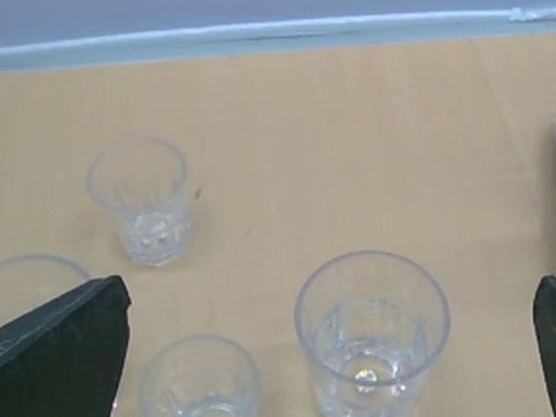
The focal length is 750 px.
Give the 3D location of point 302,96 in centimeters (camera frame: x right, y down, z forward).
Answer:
(2.2, -9.5, 63.6)

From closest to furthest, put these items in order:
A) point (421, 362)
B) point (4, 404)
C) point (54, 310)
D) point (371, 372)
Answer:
point (4, 404) < point (54, 310) < point (421, 362) < point (371, 372)

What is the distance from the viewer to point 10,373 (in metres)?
0.10

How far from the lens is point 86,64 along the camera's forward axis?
69.1 centimetres

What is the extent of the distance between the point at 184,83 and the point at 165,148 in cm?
15.7

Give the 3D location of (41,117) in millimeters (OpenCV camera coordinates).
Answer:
(-192, -74, 636)

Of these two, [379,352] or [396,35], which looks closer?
[379,352]

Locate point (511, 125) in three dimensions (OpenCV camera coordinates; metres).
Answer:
(0.193, -0.069, 0.603)

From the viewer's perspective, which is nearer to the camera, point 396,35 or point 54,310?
point 54,310

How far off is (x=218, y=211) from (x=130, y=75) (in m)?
0.17

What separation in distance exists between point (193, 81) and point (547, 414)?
394mm

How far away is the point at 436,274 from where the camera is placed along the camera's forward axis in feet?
1.70

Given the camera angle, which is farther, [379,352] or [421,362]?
[379,352]

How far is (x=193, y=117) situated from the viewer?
62.7 cm

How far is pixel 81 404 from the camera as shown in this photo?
13.0 centimetres

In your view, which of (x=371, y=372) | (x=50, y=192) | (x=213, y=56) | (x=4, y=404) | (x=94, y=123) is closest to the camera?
(x=4, y=404)

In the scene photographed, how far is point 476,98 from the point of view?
24.59 inches

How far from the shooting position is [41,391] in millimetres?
115

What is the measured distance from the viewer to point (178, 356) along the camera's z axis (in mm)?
424

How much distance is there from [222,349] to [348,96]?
0.29 metres

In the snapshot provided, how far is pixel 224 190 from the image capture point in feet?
1.89

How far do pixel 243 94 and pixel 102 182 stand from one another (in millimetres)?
179

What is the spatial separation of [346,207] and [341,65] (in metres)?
0.16
